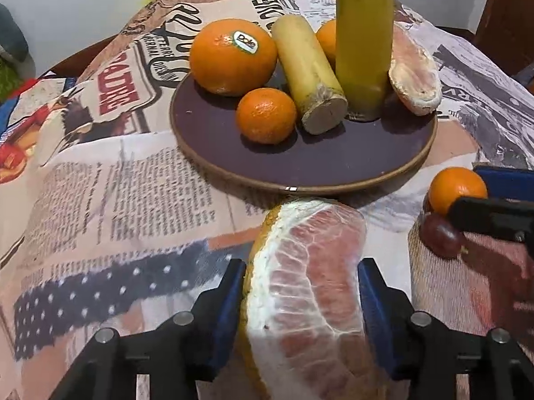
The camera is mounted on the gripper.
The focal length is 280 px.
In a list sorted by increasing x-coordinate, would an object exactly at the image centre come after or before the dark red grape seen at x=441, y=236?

before

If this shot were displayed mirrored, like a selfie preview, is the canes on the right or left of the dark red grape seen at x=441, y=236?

right

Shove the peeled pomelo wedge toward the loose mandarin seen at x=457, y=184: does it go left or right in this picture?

right

